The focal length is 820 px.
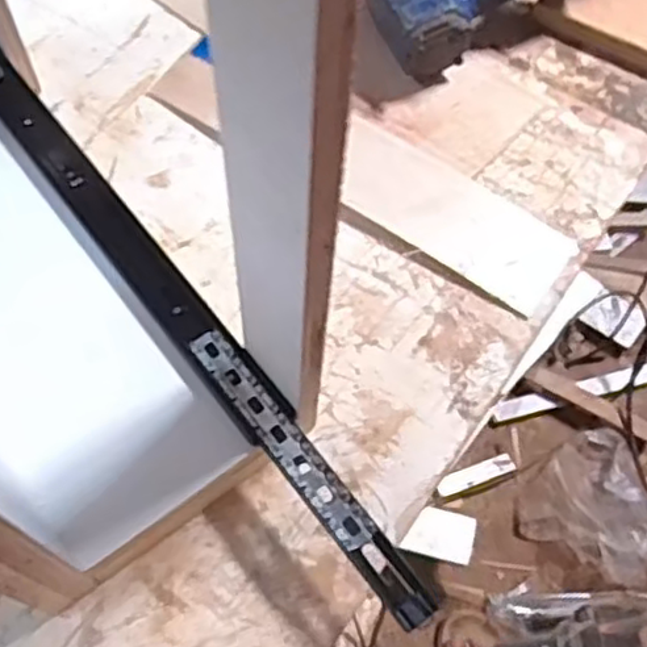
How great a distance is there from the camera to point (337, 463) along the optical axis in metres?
0.579

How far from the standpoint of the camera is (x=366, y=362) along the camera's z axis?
0.614m

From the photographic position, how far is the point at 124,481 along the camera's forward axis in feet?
1.701

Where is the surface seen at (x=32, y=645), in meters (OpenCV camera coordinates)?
(-0.190, 0.210, 0.518)

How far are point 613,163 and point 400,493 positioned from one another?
1.097 feet

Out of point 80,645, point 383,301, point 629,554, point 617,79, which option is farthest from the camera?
point 629,554

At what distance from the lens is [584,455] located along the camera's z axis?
4.505 ft

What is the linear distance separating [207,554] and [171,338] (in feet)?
0.487

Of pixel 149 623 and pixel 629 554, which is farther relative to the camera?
pixel 629 554

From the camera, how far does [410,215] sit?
0.661 m

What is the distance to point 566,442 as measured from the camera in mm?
1383

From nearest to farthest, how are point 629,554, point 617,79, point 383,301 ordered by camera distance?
point 383,301, point 617,79, point 629,554

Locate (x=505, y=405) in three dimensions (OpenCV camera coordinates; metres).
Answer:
(0.310, 0.142, 1.427)

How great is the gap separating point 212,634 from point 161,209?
1.084ft

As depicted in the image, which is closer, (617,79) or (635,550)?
(617,79)

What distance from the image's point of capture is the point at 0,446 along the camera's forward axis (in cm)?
51.7

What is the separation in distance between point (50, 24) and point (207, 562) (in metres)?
0.509

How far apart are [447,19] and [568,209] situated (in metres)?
0.182

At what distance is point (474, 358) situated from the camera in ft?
2.025

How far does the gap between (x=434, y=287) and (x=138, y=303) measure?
0.747 ft

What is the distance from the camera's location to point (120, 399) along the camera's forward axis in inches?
21.33

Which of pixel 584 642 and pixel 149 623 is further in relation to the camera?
pixel 149 623

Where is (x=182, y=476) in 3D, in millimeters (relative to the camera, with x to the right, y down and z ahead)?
(-92, 100, 525)
